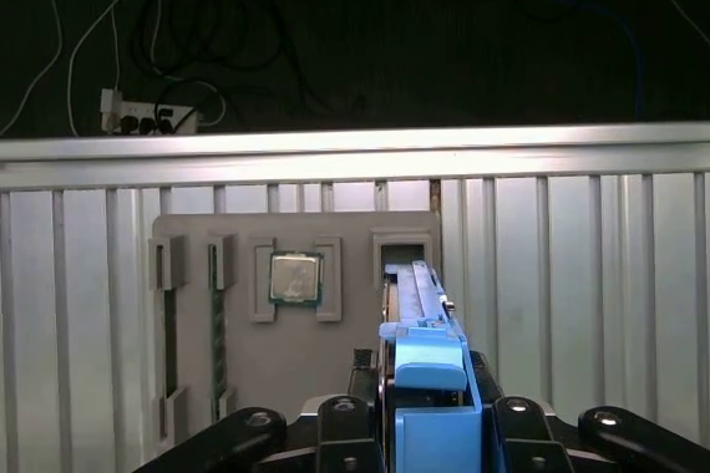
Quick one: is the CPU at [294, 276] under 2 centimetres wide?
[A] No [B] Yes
A
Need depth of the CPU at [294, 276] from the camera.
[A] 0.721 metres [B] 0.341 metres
B
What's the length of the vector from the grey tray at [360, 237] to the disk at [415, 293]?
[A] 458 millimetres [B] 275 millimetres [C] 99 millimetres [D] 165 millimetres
D
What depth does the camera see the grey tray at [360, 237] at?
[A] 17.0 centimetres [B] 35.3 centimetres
B
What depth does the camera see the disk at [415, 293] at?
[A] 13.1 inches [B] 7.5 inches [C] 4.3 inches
B
